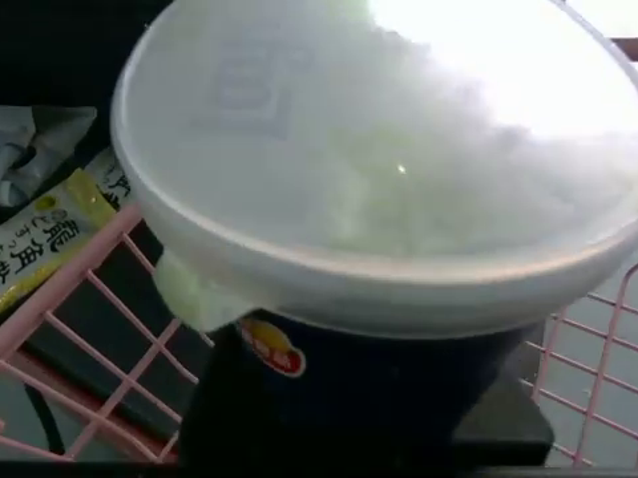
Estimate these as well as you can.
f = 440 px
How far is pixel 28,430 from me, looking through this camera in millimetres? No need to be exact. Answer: Roughly 877 mm from the viewpoint.
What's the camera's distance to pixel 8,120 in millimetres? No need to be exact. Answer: I'd estimate 566 mm.
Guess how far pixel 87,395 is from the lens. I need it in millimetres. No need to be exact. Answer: 366 mm or so.
